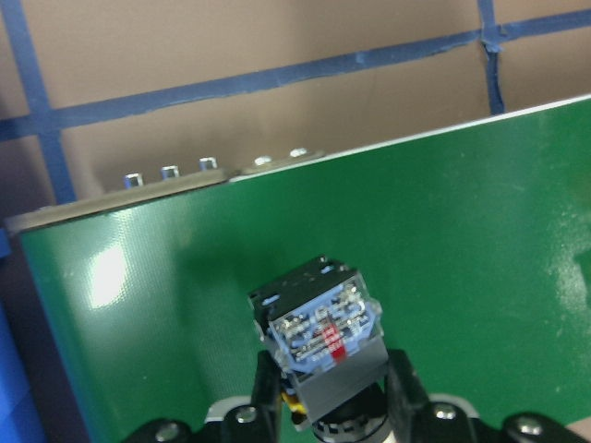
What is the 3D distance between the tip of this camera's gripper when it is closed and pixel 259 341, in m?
0.037

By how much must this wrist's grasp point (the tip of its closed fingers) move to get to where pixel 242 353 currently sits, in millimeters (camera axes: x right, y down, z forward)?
(-36, -2, 21)

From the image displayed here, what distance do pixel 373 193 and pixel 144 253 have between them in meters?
0.097

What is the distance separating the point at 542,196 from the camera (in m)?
0.195

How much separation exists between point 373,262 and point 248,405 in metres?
0.087

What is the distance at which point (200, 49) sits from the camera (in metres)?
0.225

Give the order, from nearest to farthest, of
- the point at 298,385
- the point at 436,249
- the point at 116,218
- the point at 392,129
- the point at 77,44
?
1. the point at 298,385
2. the point at 116,218
3. the point at 436,249
4. the point at 77,44
5. the point at 392,129

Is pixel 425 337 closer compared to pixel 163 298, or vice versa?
pixel 163 298

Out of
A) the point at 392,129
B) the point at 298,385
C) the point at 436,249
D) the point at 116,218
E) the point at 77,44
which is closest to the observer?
the point at 298,385

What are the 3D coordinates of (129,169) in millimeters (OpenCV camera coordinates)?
(-89, -27, 225)

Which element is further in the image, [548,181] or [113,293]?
[548,181]

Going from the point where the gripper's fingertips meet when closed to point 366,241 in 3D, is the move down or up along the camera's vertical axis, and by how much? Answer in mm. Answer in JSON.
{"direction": "up", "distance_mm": 50}

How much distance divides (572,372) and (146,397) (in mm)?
201

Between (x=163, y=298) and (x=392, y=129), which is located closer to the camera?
(x=163, y=298)

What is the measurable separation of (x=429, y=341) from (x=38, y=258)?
16.8cm

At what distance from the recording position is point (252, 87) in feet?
0.760

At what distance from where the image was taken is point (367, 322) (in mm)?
138

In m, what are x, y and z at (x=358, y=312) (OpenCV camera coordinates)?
(0.019, 0.029, 0.136)

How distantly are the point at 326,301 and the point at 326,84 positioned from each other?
146 millimetres

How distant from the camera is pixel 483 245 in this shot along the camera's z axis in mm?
194

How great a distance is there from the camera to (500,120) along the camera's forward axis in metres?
0.187

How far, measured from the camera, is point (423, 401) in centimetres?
11.9

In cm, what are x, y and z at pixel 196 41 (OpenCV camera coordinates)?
(-5.4, -9.4, 22.4)

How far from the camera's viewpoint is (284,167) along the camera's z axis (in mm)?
178

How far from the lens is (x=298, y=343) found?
0.433 feet

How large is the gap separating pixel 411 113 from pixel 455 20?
2.38 inches

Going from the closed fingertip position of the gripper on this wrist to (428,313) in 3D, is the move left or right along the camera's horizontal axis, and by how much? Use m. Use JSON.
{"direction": "right", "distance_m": 0.047}
